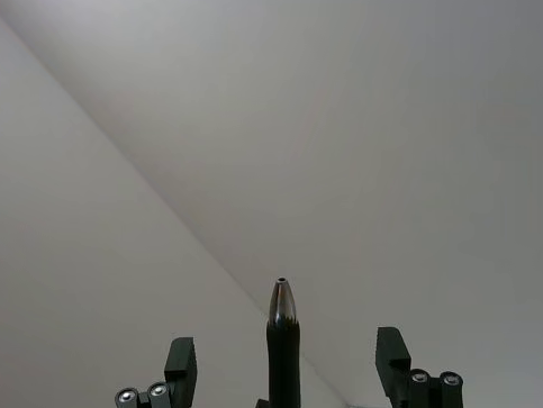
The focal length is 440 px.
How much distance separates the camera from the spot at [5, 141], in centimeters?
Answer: Approximately 71.4 centimeters.
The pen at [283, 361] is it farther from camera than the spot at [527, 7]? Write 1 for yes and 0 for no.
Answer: 0
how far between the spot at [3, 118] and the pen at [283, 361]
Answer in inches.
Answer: Approximately 29.6 inches.
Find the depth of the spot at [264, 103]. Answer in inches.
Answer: Approximately 18.7 inches.
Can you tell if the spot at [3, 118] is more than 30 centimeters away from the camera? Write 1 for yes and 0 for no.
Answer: 1
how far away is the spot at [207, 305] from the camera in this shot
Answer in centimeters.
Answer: Approximately 78.4 centimeters.
